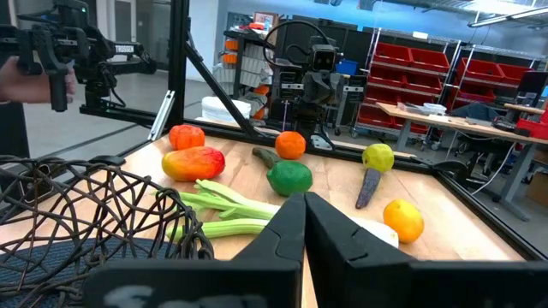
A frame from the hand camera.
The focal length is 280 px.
Operator: The orange at <402, 216> sits toward which compass direction, east or west, if this photo was taken with the camera level and looking north?
Robot: East
Operator: Which would survive longer if the image were gradually cropped from the right: the green fruit at <289, 174> or the orange at <402, 216>?
Robot: The green fruit
